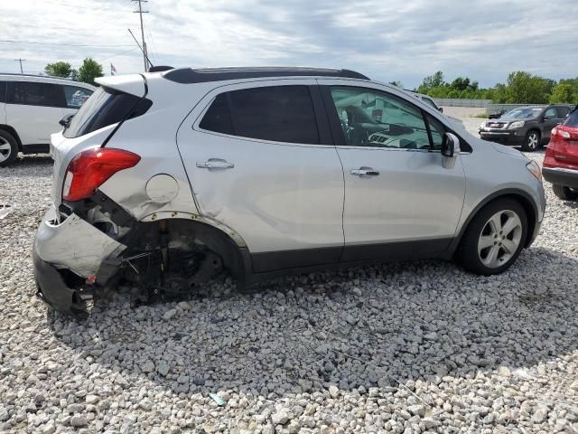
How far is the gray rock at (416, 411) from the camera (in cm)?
256.1
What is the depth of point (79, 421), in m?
2.412
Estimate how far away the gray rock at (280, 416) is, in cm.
248.0
